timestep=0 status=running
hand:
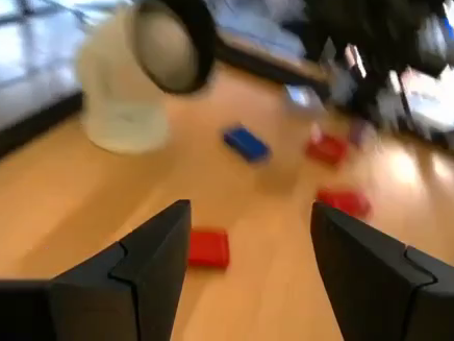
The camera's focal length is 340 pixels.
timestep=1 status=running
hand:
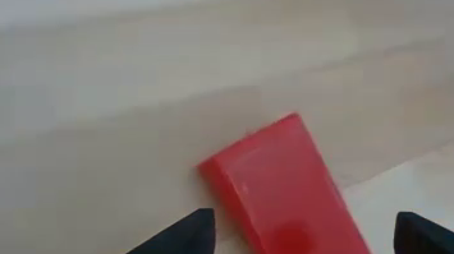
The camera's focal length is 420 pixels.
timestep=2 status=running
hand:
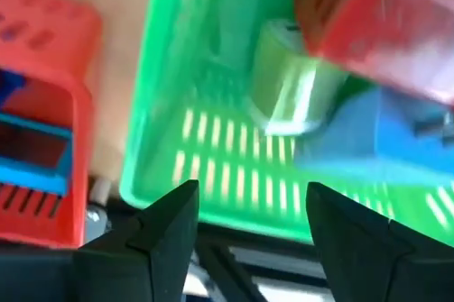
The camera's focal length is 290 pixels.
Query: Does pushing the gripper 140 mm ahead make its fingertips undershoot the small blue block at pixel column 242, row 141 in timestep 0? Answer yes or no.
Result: yes
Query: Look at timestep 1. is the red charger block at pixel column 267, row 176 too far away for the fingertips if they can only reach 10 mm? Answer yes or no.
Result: yes
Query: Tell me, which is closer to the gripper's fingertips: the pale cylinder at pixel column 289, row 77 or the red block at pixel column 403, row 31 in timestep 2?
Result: the pale cylinder
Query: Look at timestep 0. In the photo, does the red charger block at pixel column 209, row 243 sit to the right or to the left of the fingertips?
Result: left
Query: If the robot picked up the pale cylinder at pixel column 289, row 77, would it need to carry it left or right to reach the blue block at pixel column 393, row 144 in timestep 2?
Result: right
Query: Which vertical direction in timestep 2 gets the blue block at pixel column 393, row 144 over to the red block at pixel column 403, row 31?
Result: up
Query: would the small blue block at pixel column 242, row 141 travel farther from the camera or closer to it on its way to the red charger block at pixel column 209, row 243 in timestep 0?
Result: closer
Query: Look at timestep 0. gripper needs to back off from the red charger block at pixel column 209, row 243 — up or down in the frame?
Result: up
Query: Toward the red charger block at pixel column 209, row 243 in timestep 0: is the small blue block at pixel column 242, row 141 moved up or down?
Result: down
